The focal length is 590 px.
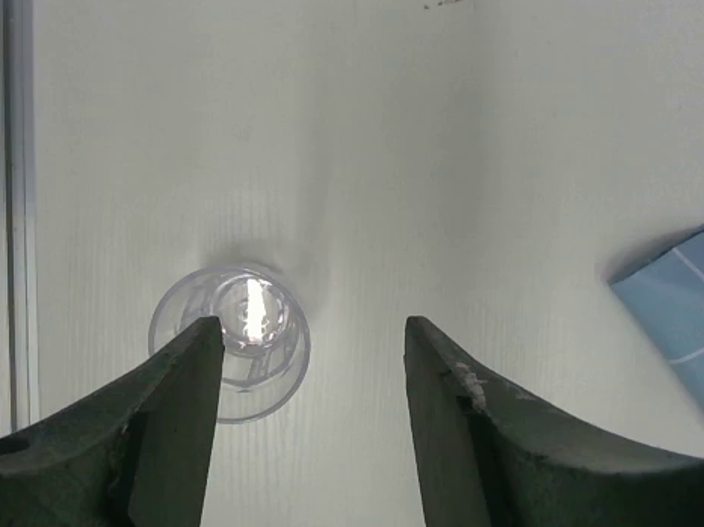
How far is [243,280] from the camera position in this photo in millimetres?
384

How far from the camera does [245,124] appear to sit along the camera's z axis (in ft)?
1.223

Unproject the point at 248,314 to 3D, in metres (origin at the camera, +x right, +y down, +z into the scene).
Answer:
(-0.068, 0.034, 0.387)

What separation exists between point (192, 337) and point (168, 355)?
0.45 inches

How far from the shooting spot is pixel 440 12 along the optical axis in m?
0.371

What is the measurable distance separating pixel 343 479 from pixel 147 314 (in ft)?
0.569

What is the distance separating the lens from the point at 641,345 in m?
0.403

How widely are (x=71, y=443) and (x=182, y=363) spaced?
0.035 meters

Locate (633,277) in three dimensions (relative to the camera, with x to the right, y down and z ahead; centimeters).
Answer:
(18.4, 0.9, 39.5)

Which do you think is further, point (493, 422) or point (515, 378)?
point (515, 378)

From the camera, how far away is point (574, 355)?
402 millimetres

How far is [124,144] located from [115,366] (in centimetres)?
14.7

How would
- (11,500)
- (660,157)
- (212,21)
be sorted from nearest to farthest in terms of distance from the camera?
(11,500)
(212,21)
(660,157)

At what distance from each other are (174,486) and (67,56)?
348 mm

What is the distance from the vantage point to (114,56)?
14.29 inches

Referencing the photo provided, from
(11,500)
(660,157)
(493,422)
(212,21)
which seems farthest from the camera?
(660,157)

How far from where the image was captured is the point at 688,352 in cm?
40.3

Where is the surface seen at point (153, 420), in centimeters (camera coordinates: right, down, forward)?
(-2.9, 2.3, 8.5)

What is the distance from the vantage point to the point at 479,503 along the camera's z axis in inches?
3.21

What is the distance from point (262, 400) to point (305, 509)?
83 millimetres

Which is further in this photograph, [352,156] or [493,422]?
[352,156]

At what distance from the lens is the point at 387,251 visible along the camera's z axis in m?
0.388
